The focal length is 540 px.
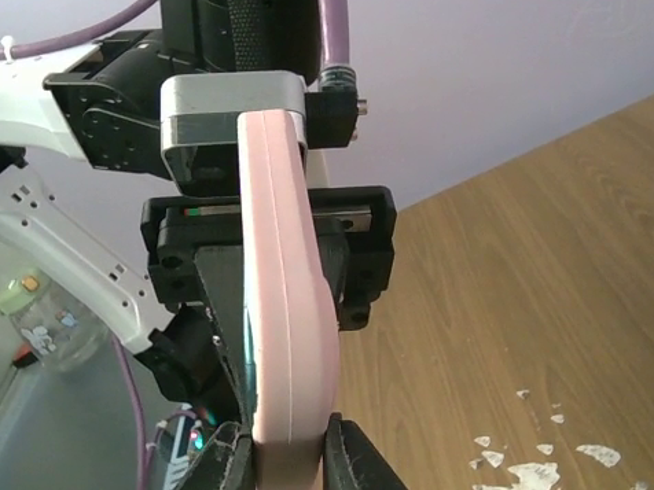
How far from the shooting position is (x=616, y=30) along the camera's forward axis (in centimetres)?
69.8

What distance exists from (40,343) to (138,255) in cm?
20.4

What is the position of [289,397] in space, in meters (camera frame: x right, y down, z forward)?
(-0.006, 0.023, 0.080)

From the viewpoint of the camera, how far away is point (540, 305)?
51.1 cm

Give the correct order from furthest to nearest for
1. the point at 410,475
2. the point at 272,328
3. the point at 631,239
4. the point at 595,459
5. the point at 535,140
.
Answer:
the point at 535,140 > the point at 631,239 > the point at 410,475 > the point at 595,459 > the point at 272,328

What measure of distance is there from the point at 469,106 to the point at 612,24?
0.19 meters

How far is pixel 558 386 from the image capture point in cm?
43.9

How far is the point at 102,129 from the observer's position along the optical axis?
0.28 m

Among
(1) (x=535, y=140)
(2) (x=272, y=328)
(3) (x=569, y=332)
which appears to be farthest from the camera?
(1) (x=535, y=140)

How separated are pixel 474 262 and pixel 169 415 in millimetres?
402

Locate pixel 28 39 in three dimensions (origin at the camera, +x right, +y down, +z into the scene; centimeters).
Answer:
(-37.8, -26.1, 66.0)

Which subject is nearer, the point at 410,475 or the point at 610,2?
the point at 410,475

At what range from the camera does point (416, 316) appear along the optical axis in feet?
1.89

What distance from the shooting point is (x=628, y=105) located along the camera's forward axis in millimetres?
692

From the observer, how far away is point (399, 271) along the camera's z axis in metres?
0.65

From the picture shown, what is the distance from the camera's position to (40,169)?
2.489ft

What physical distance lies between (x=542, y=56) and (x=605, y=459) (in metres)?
0.52

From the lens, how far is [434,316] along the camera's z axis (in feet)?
1.85

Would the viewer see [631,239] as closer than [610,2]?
Yes

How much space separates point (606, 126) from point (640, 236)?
0.697ft

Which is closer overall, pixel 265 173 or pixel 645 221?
pixel 265 173

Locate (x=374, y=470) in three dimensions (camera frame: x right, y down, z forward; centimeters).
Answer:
(0.6, 3.1, 7.2)

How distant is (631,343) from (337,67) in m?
0.38
